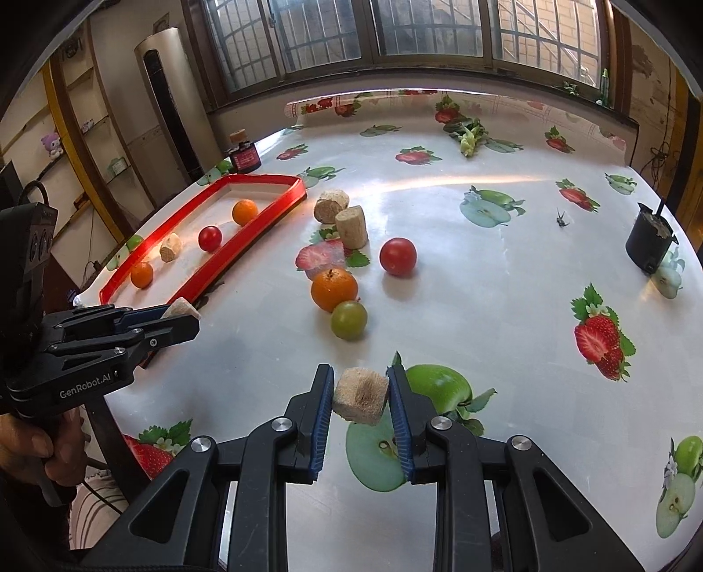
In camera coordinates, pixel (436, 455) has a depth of 7.0 cm.
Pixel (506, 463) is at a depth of 6.1 cm.
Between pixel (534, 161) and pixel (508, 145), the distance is 7.7 cm.
